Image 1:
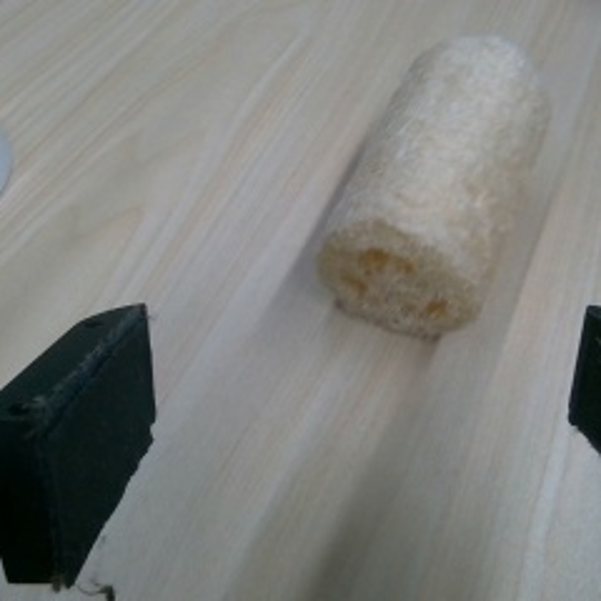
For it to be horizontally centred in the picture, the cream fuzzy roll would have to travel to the left.
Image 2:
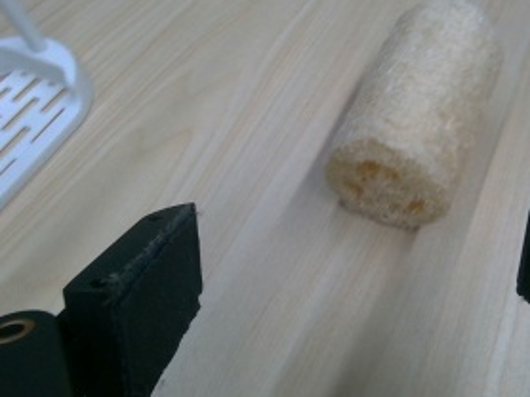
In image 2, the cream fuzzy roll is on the right.
